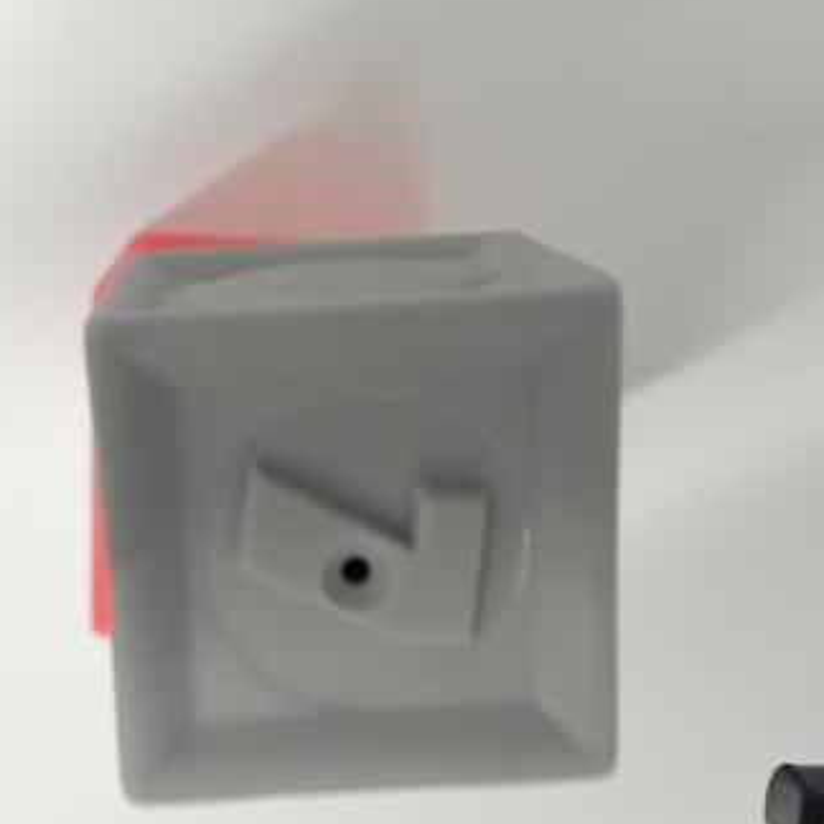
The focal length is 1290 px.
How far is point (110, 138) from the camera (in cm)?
22.4
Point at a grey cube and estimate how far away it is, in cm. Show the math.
Location: (354, 433)
Endpoints: (107, 528), (613, 500)
Size in the image = sqrt((613 - 107)**2 + (528 - 500)**2) = 507 px
Actual size ~ 5.2 cm
Depth = focal length * actual size / size in the image = 1290 * 5.2 / 507 = 13.2 cm
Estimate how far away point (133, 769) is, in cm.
13.7
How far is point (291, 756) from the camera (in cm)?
13.6
